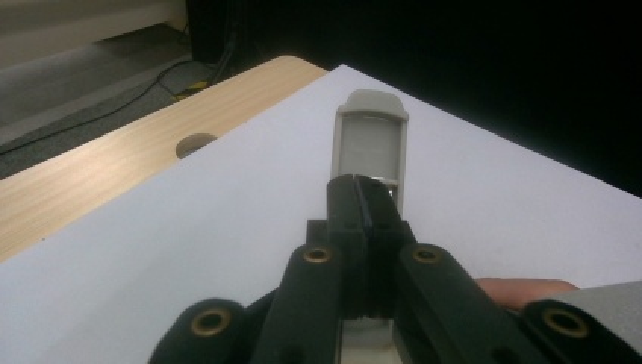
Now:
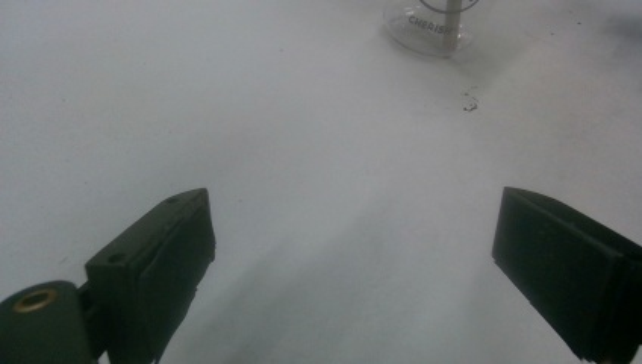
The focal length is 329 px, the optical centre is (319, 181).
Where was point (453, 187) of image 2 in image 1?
out of view
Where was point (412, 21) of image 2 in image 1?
out of view
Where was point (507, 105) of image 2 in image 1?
out of view
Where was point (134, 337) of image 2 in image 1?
on the gripper
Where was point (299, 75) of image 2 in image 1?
out of view
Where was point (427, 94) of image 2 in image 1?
out of view
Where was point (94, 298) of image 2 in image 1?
on the gripper
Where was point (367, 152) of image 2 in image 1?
out of view
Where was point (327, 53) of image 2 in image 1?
out of view
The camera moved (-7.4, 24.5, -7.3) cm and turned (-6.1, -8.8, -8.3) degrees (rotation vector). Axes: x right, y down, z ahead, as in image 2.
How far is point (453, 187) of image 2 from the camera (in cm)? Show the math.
Same point in image 1: out of view, so can't triangulate
Depth by eye ≈ 17.0 cm
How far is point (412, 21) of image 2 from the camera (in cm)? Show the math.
Same point in image 1: out of view, so can't triangulate
Depth by eye ≈ 26.9 cm
